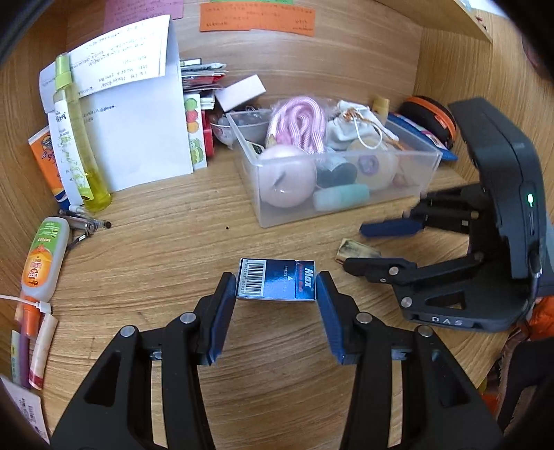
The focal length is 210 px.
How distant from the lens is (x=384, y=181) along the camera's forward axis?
0.716ft

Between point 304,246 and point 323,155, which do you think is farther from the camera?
point 304,246

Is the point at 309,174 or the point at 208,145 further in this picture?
the point at 208,145

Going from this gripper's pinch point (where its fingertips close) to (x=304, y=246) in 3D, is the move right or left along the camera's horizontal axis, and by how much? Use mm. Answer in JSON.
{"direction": "right", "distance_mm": 25}

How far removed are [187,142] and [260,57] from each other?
21.6cm

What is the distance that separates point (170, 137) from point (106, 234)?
145 mm

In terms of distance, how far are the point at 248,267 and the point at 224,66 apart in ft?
0.935

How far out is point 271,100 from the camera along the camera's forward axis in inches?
14.20

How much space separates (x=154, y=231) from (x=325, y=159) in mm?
179

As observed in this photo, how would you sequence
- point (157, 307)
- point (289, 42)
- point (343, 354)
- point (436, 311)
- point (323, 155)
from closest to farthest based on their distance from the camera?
point (343, 354) < point (436, 311) < point (157, 307) < point (323, 155) < point (289, 42)

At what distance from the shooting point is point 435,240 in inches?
8.08

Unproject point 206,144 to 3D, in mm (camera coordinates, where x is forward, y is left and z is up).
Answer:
(275, 100, 113)

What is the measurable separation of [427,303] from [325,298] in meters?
0.067

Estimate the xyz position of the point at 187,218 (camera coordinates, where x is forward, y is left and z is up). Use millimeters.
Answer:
(212, 95, 5)

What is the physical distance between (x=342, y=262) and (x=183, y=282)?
0.135 metres

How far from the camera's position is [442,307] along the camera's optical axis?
92 millimetres

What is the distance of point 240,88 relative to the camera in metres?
0.269

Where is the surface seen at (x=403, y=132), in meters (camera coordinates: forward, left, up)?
(0.267, -0.196, 0.142)

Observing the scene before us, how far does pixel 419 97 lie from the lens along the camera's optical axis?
359 millimetres

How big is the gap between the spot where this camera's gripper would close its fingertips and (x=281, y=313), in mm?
33

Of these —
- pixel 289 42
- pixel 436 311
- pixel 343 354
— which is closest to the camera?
pixel 343 354

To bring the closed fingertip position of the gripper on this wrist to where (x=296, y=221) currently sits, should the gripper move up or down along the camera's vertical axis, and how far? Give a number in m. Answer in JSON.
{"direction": "up", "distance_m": 0.038}

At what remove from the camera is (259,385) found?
0.105 metres

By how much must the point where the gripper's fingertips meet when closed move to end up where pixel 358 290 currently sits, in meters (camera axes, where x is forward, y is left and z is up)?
(0.028, -0.066, -0.020)

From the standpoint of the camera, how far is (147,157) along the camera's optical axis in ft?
0.787

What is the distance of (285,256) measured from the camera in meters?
0.183

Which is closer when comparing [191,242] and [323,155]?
[323,155]
